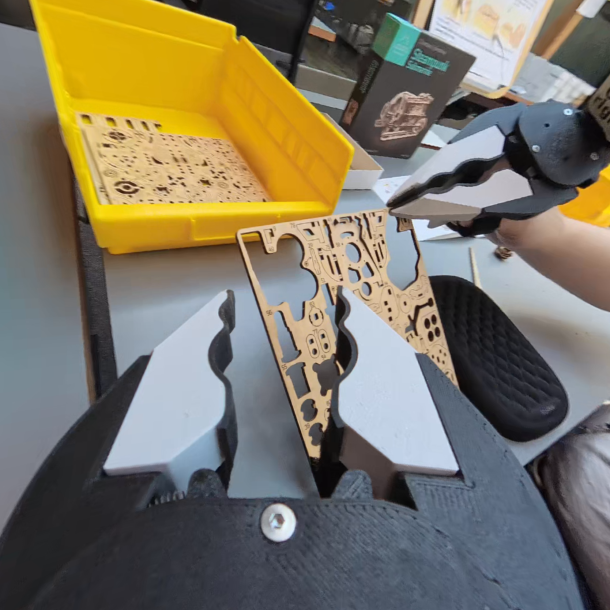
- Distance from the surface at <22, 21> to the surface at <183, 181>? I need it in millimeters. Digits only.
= 3126
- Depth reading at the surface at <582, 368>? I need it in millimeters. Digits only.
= 383
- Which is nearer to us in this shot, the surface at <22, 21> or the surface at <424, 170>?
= surface at <424, 170>
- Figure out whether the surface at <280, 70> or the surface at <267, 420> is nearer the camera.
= surface at <267, 420>
